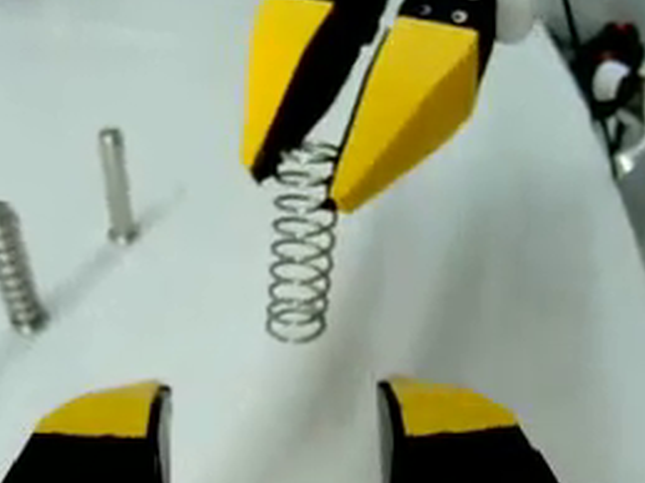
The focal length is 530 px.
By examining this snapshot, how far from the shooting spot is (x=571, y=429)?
0.566 ft

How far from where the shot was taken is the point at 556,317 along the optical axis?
0.732 feet

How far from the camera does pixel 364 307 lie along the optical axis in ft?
0.746

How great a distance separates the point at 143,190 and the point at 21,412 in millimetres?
163

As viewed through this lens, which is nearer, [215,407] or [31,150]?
[215,407]

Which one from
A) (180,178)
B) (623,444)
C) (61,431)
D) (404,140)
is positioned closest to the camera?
(61,431)

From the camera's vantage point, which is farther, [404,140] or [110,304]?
[110,304]

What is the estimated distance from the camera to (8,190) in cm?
27.9

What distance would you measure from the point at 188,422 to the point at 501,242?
181 millimetres

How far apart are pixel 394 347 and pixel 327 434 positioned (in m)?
0.050

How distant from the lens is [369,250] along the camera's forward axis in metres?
0.263

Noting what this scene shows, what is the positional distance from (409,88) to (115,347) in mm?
152

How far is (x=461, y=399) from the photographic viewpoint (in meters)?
0.103

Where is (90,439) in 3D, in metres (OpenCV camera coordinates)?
(-0.040, 0.038, 0.086)

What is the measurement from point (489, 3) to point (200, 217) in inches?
7.84

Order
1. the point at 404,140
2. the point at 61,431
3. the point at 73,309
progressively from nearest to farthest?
1. the point at 61,431
2. the point at 404,140
3. the point at 73,309

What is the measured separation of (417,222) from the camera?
285 mm

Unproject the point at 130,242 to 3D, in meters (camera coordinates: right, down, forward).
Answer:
(-0.095, 0.003, 0.253)

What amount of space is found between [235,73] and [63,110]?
0.568 ft

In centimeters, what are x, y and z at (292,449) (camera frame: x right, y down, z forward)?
(-0.8, 7.0, 16.7)

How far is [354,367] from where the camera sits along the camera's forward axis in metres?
0.199

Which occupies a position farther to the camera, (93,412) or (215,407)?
(215,407)

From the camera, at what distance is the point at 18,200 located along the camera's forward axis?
0.273 m
